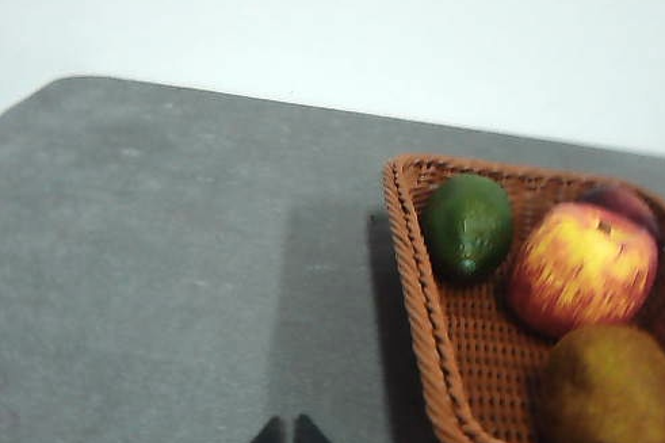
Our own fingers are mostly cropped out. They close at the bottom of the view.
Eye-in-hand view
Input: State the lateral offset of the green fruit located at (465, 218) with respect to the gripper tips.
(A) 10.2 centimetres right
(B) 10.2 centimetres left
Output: (A)
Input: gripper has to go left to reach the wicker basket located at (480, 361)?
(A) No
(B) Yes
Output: (A)
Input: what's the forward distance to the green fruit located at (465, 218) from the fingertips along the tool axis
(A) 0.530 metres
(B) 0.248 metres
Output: (B)
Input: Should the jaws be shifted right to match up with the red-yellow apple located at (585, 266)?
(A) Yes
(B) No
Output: (A)
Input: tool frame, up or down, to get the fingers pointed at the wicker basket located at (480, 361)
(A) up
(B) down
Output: (B)
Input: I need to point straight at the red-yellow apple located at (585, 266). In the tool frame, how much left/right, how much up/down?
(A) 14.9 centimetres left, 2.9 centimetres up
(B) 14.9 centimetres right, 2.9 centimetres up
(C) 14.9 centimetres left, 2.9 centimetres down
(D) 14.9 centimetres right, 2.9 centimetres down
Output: (D)
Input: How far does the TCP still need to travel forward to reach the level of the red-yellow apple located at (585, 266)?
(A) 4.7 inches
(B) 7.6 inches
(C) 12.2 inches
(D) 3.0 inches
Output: (B)
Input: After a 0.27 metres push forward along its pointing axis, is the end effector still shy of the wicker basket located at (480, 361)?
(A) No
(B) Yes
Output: (A)
